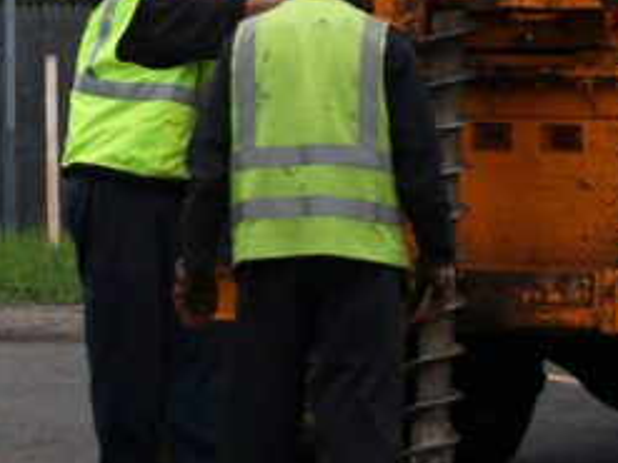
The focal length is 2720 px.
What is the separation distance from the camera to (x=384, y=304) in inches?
259

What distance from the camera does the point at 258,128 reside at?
6.67m

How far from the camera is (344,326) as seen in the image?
6576 mm

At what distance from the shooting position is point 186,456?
774 centimetres

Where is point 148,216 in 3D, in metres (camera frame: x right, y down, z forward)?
(-0.44, -0.04, 7.57)

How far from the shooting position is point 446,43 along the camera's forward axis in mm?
7466

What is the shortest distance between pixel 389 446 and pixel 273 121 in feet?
2.72

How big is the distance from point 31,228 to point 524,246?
429 inches

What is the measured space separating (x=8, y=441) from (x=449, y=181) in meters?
2.86

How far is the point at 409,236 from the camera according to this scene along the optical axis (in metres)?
7.09

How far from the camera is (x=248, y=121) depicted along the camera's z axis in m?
6.69

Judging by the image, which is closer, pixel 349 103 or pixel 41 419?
pixel 349 103

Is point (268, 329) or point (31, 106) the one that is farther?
point (31, 106)

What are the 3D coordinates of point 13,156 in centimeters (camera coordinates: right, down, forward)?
(-197, -50, 1818)

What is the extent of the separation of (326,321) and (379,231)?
258 millimetres

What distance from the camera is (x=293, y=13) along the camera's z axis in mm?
6641

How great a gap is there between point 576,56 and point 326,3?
126 centimetres

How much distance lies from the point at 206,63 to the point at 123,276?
2.09ft

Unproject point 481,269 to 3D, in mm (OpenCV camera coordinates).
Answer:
(474, 104, 7705)

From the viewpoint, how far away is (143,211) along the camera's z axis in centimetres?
757

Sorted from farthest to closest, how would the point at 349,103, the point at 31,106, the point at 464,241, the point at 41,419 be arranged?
the point at 31,106 > the point at 41,419 > the point at 464,241 > the point at 349,103

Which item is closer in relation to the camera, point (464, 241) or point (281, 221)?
point (281, 221)

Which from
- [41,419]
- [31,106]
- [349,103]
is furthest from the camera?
[31,106]
